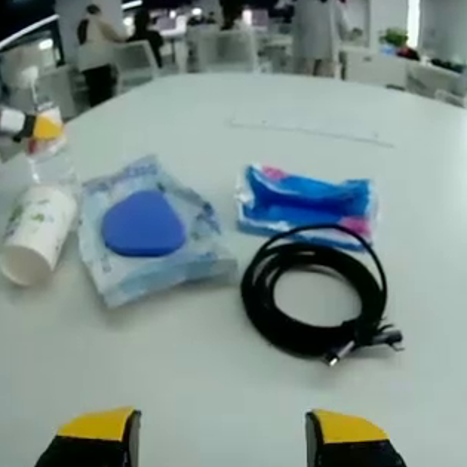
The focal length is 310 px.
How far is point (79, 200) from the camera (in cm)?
33.4
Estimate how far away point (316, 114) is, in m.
0.548
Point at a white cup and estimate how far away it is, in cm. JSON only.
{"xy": [37, 234], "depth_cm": 23.4}
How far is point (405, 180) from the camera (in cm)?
34.9
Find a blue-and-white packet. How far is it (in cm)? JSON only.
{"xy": [134, 277], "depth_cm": 22.3}
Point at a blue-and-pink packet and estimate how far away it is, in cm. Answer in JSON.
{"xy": [307, 202], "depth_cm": 29.0}
